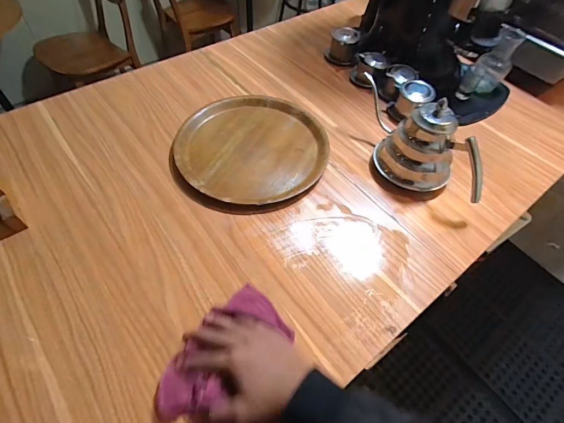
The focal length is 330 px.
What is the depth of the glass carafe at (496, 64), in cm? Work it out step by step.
Edges: (522, 31), (467, 94)
Actual span ≈ 19.5 cm
Span in the image = √((522 − 467)² + (94 − 31)²) = 84 px
Distance = focal length × actual span / span in the image = 330 × 19.5 / 84 = 76.6 cm
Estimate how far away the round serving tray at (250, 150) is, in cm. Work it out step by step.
Edges: (171, 150), (329, 150)
Actual span ≈ 31.3 cm
Span in the image = 329 − 171 = 158 px
Distance = focal length × actual span / span in the image = 330 × 31.3 / 158 = 65.4 cm
